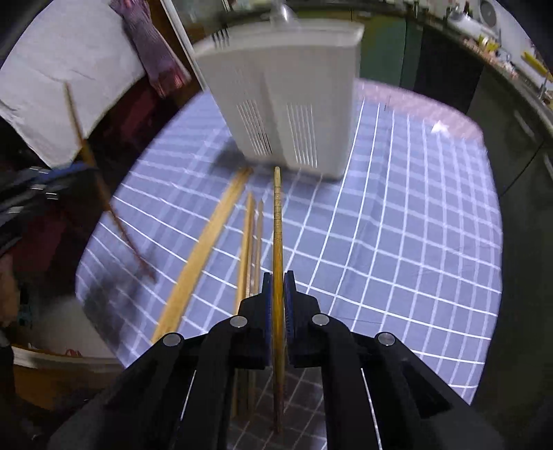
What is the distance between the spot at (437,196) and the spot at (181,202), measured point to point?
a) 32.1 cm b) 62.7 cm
a
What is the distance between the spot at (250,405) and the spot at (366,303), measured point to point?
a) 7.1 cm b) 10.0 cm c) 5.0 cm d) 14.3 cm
d
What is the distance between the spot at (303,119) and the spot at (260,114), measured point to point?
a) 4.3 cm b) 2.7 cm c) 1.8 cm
a
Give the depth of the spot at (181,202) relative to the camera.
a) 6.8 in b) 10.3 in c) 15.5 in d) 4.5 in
b
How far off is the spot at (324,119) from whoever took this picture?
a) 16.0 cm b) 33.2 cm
a
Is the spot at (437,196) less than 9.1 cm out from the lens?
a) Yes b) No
b
